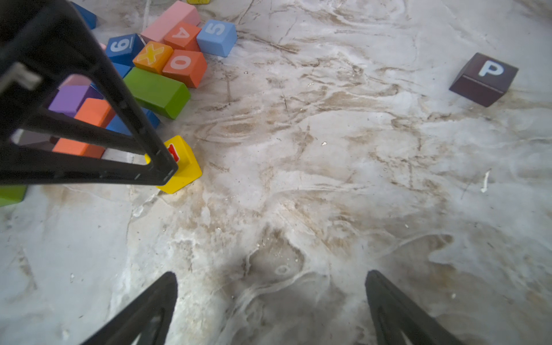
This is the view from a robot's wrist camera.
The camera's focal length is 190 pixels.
pointing at the yellow block located at [188, 173]: required horizontal and vertical move
Measure in mm. Count right and up as positive.
Answer:
[-62, 23]
pointing at the long green block located at [164, 95]: required horizontal and vertical move
Measure in mm. Positive means right and up.
Answer:
[-95, 68]
